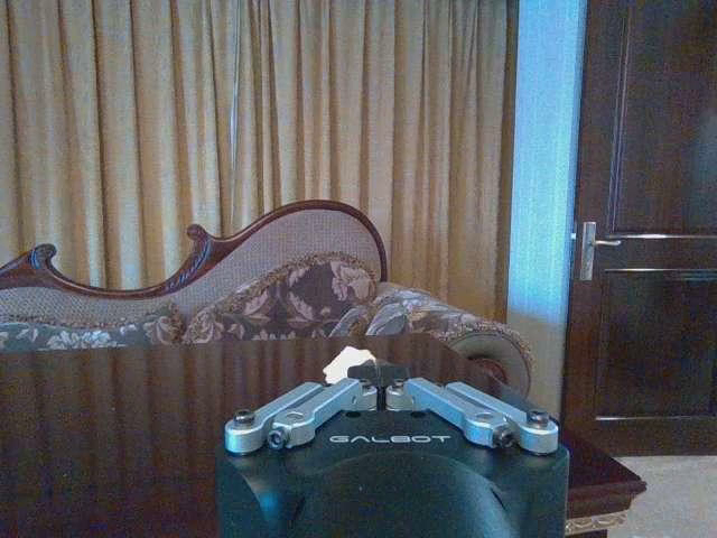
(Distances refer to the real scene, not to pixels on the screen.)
### How much is the distance from pixel <28, 57> to pixel <635, 340>? No need to be exact. Reply in plain English.
The Euclidean distance from pixel <28, 57> to pixel <635, 340> measures 294 centimetres.

### Determine whether pixel <65, 39> is located at a distance greater than 100 centimetres from the camera. Write 1 for yes and 0 for no.
1

### Guess how far pixel <514, 197> is from the lens. No need to be exact. Reply in plain English.
Relative to the camera, pixel <514, 197> sits at a depth of 218 centimetres.

